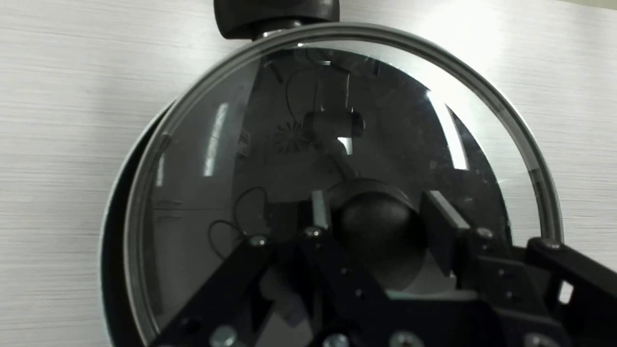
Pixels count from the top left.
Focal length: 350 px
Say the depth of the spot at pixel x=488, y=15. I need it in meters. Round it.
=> 0.40m
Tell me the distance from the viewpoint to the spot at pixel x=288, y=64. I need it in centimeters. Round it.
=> 21cm
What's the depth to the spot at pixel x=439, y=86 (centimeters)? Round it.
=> 21cm
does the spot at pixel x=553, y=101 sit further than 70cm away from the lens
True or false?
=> false
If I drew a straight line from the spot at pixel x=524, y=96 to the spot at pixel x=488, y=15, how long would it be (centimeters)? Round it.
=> 10cm
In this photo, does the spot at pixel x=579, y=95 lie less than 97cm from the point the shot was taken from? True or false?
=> true
